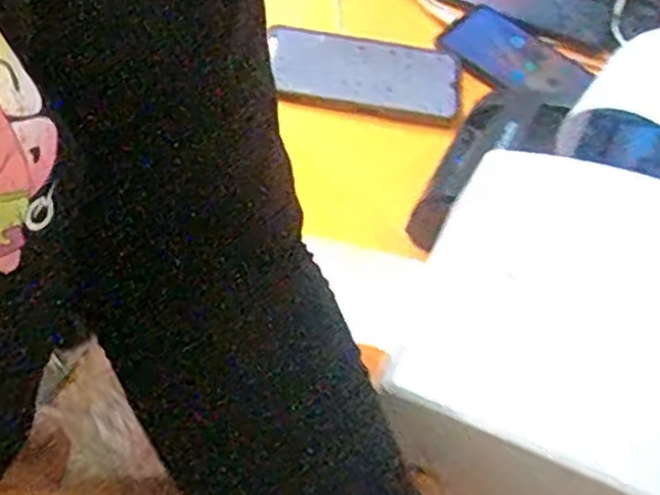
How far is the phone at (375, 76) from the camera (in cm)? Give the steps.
Edge pixels: (270, 60), (458, 92)
Physical size parallel to the image plane ≈ 16.2 cm
Size in pixels = √((458 - 270)² + (92 - 60)²) = 191 px
Focal length ≈ 750 px
Depth = focal length · physical size / size in pixels = 750 · 16.2 / 191 = 63.6 cm
